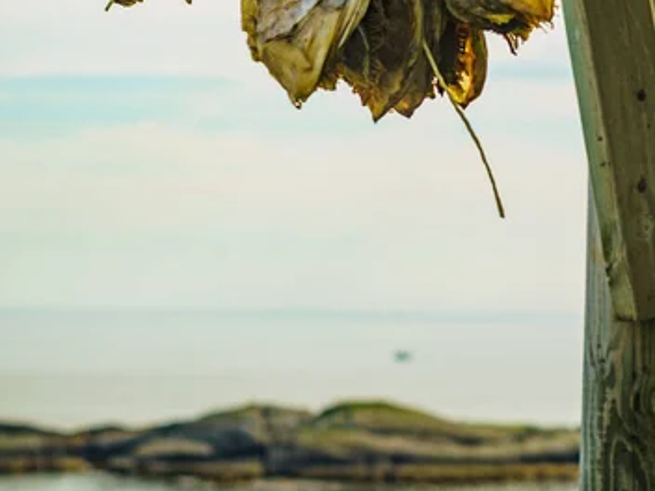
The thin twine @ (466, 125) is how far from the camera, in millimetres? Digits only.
1694

